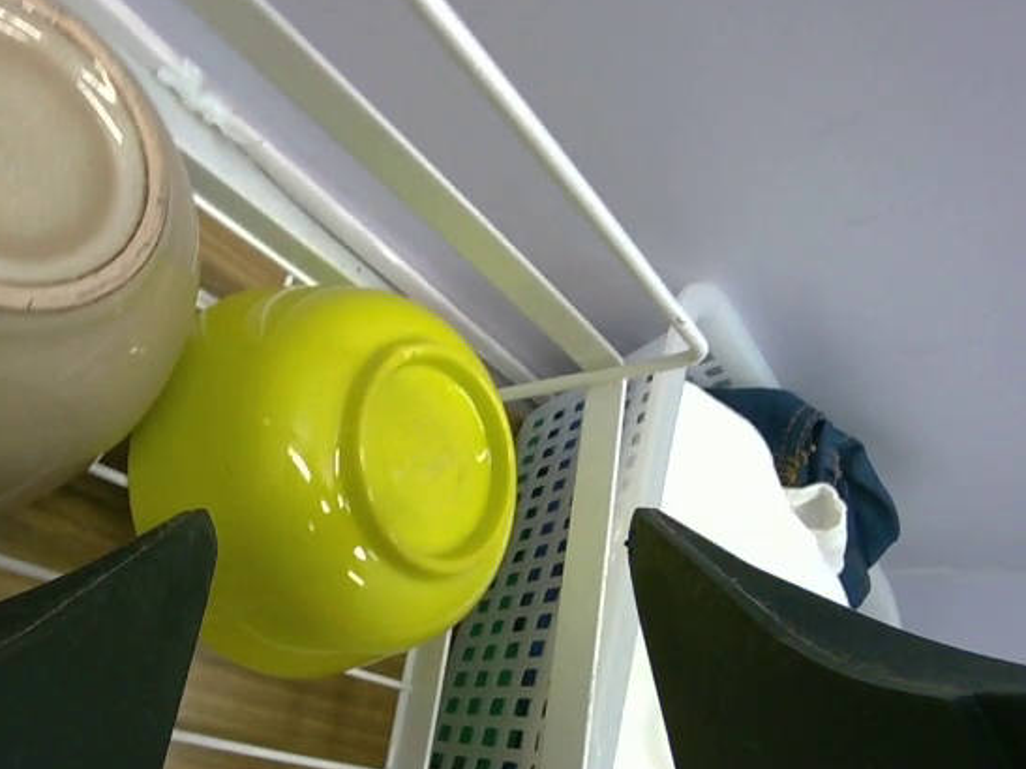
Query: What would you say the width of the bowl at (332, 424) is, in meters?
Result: Something like 0.098 meters.
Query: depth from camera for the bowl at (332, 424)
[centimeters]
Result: The bowl at (332, 424) sits about 16.6 centimeters away.
